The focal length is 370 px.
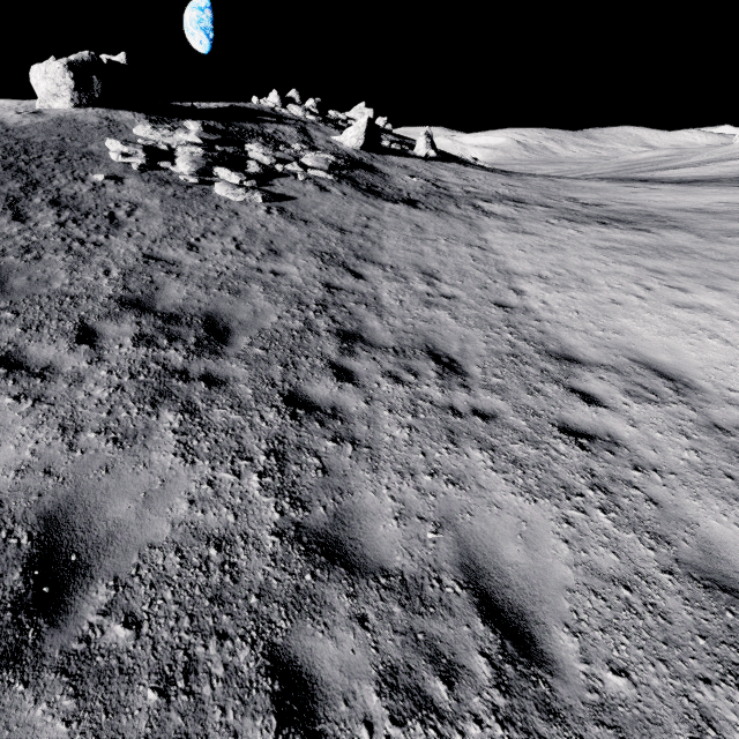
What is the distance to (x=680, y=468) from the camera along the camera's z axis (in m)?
5.09

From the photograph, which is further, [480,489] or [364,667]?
[480,489]

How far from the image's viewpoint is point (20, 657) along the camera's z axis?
2.82 meters

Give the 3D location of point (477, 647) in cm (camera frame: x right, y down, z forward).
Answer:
(95, 244, 325)

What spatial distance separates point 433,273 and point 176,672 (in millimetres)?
9385

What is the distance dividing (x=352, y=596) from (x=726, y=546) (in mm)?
4281

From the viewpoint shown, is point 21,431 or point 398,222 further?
point 398,222

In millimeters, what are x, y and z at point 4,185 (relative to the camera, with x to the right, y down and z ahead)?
(-10200, -5140, 10312)

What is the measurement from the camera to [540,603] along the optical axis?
141 inches

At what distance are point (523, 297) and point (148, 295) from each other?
8500 millimetres

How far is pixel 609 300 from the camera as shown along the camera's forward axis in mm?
9047

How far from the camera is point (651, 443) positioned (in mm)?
5438

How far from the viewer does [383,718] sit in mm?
2812

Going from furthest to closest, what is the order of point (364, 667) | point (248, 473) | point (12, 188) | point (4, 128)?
point (4, 128)
point (12, 188)
point (248, 473)
point (364, 667)

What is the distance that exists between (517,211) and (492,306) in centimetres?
975

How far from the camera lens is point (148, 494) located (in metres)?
4.02

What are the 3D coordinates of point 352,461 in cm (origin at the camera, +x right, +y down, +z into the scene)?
(-22, 118, 476)

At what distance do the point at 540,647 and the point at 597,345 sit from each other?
20.0 feet

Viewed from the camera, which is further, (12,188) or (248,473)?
(12,188)

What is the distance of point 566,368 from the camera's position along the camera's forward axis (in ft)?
22.6

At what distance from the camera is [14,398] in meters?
4.80

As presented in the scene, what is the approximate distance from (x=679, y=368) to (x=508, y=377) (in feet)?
11.2

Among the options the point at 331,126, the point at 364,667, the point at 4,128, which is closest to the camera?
the point at 364,667
